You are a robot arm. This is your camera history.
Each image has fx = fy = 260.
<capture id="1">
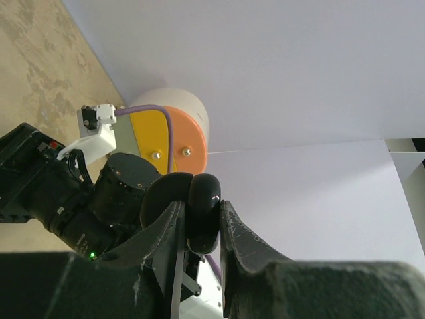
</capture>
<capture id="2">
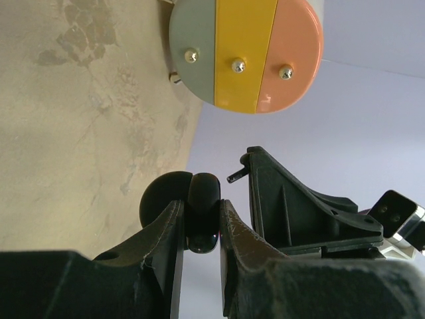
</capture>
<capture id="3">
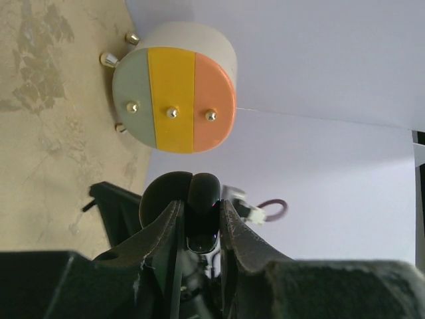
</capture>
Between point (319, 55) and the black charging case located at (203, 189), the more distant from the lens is point (319, 55).
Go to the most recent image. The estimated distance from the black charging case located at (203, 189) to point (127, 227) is 17.6 centimetres.
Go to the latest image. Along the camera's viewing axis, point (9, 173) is 29.8 centimetres out.
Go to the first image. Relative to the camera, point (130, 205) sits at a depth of 24.3 centimetres.
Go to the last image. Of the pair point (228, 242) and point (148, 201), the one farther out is point (148, 201).
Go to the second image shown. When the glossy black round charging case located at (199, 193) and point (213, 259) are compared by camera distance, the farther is point (213, 259).
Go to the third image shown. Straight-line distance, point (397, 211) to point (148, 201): 98.8 centimetres.
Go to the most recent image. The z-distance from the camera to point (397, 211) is 87.4 centimetres.
